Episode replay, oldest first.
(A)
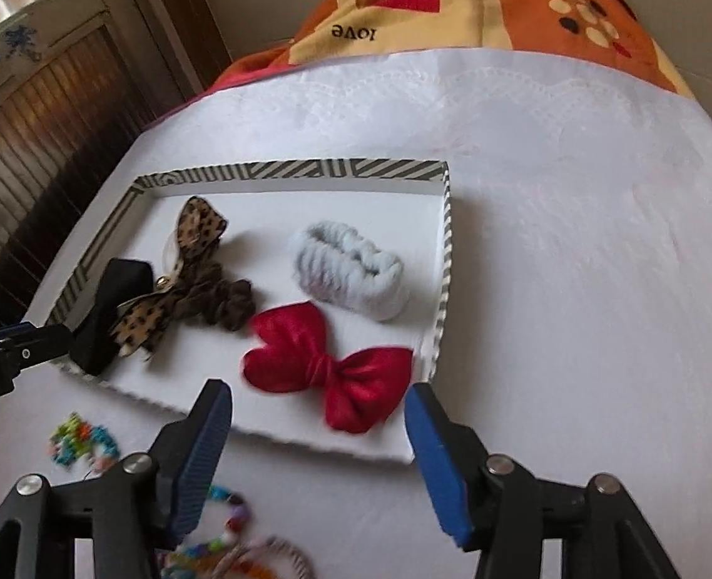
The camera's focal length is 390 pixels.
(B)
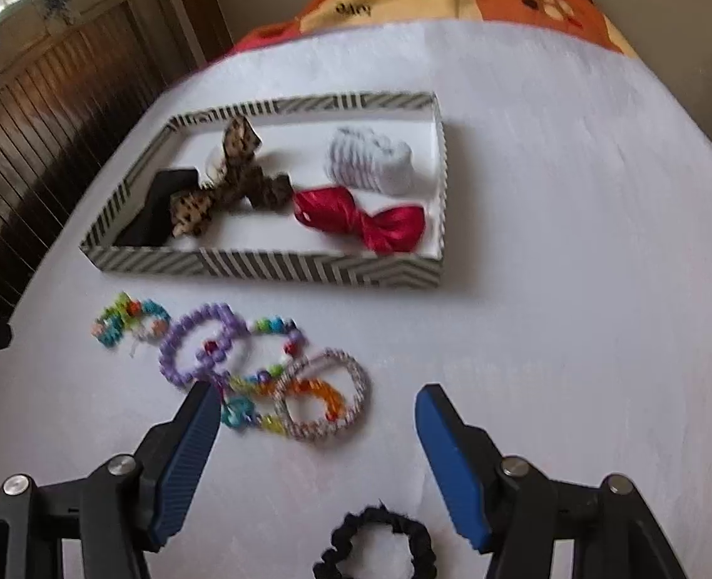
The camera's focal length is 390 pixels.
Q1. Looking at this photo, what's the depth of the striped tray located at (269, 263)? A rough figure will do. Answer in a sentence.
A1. It's roughly 27 centimetres from the lens.

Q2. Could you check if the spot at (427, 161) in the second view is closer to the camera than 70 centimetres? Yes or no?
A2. Yes.

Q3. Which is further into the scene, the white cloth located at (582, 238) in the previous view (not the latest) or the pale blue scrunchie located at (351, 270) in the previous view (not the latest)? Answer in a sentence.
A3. The white cloth is deeper.

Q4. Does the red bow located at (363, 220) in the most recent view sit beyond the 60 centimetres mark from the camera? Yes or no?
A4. No.

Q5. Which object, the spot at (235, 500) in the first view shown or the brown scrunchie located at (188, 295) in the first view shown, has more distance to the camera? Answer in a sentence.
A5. The brown scrunchie located at (188, 295) in the first view shown is further away.

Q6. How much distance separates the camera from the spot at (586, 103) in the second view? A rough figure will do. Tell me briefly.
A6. About 37 centimetres from the camera.

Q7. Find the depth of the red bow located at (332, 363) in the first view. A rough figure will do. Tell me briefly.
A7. About 22 centimetres.

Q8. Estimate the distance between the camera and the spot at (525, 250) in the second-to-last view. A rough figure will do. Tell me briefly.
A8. Roughly 27 centimetres.

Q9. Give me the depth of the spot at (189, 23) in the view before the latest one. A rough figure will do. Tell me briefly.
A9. Looks like 57 centimetres.

